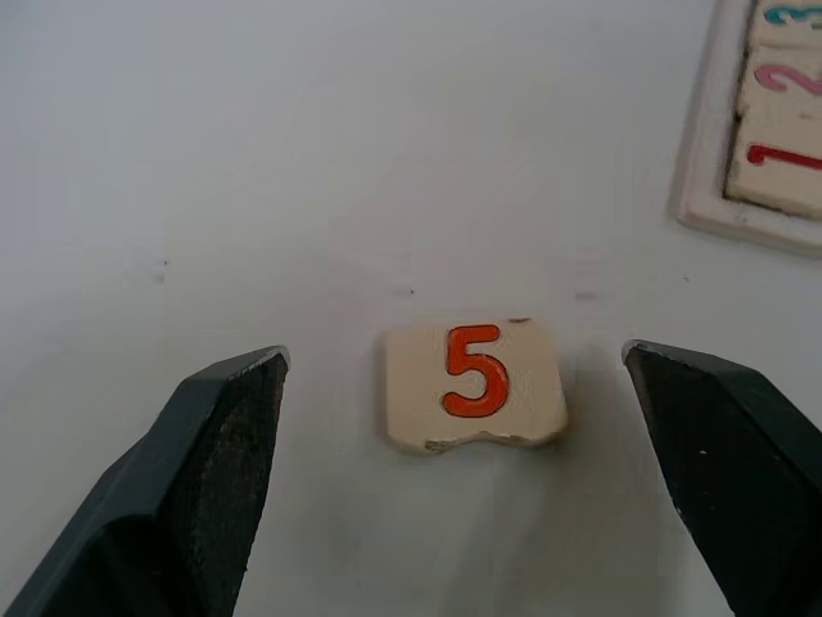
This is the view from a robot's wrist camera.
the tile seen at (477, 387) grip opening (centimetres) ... 2.5
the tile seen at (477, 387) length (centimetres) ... 3.6
